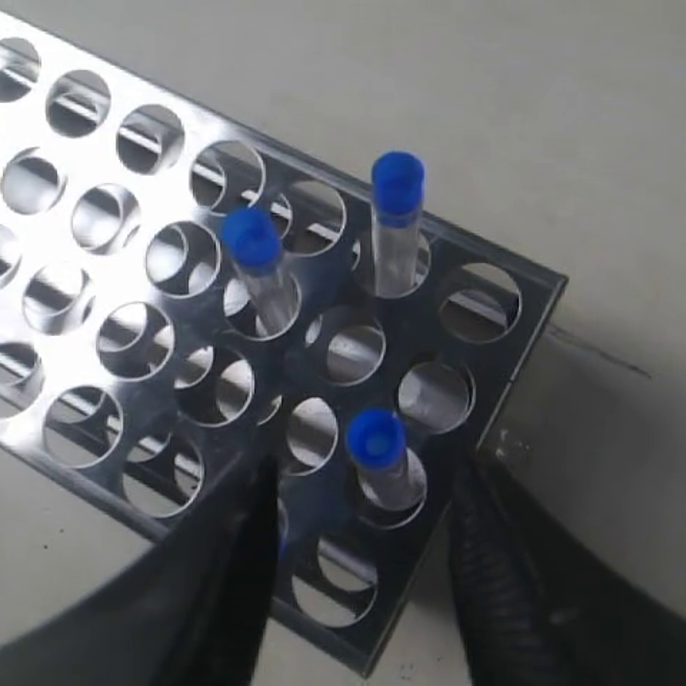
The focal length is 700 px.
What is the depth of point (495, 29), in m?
0.288
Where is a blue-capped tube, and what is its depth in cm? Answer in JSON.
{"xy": [398, 172], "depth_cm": 15.3}
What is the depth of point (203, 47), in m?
0.302
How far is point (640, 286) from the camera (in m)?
0.261
